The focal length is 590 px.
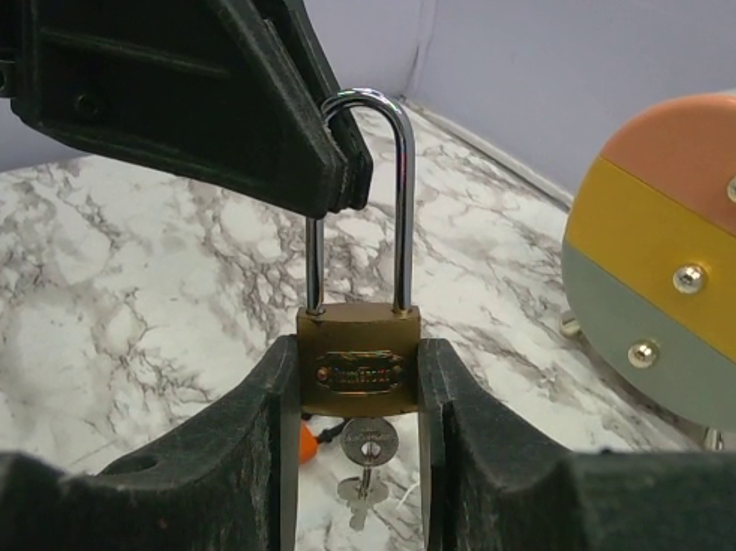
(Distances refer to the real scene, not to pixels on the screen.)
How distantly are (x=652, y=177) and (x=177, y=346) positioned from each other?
0.384m

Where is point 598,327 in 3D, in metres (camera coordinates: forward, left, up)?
(0.486, -0.193, -0.043)

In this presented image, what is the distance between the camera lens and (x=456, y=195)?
71.4 centimetres

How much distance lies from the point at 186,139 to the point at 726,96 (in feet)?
1.184

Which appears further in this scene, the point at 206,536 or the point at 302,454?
the point at 302,454

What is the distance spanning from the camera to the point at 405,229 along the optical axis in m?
0.139

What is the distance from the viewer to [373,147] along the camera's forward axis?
30.93 inches

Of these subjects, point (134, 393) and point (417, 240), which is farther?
point (417, 240)

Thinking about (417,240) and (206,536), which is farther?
(417,240)

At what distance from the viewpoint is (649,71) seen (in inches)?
24.35

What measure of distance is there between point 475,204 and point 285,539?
61.7cm

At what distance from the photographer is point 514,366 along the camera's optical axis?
0.505 meters

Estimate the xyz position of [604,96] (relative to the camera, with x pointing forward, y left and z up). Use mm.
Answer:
(671, -275, 208)

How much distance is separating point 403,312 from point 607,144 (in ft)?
1.175

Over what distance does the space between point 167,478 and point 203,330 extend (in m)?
0.446

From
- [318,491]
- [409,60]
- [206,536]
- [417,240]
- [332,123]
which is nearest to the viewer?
[206,536]

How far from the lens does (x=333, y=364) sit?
0.142 m

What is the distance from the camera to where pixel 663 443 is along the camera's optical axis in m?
0.457

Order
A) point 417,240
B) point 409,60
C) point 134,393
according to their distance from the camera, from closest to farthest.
point 134,393, point 417,240, point 409,60

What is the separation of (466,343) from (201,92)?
1.370 ft

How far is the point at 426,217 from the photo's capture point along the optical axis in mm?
667

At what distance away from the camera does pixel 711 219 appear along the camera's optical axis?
1.258 feet

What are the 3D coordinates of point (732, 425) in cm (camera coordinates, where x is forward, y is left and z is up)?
(41.6, -26.5, -11.0)
